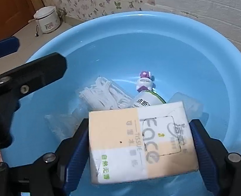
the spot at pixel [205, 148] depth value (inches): 3.3
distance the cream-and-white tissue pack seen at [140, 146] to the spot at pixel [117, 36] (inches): 7.4
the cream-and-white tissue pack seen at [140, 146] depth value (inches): 3.9
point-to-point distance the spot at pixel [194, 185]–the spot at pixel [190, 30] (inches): 6.8
